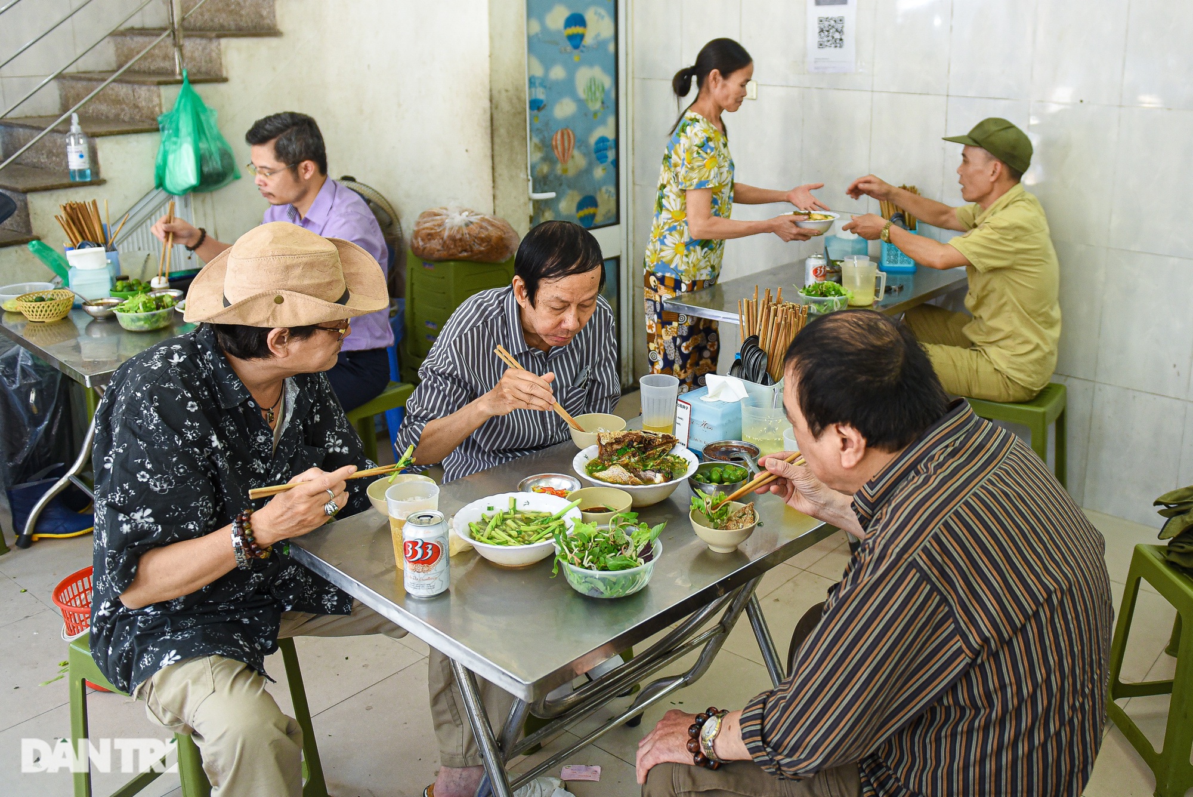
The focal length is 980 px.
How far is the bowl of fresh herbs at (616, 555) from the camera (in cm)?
170.8
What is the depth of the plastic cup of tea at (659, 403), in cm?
240.0
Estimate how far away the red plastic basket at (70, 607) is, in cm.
270.7
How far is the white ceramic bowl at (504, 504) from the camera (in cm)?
187.9
